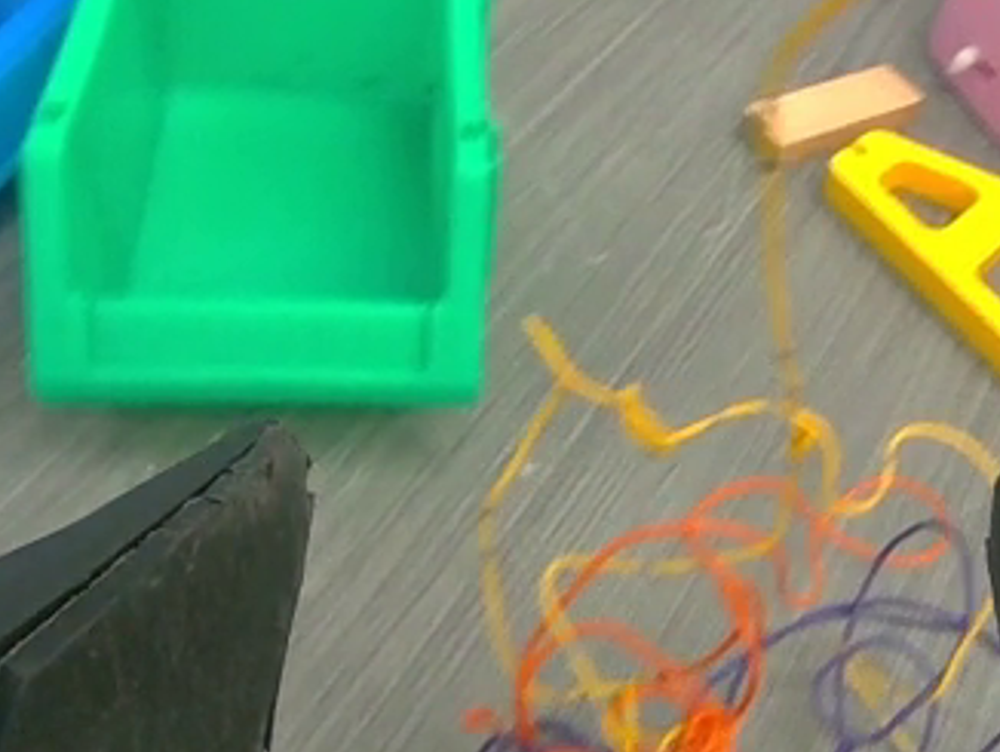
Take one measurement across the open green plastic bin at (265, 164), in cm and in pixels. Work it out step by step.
Real size ≈ 12.4 cm
Edges: (26, 141), (498, 147)
Size in pixels = sqrt((498 - 26)^2 + (147 - 141)^2) = 472 px
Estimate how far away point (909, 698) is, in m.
0.366
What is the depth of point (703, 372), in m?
0.437
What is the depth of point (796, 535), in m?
0.398
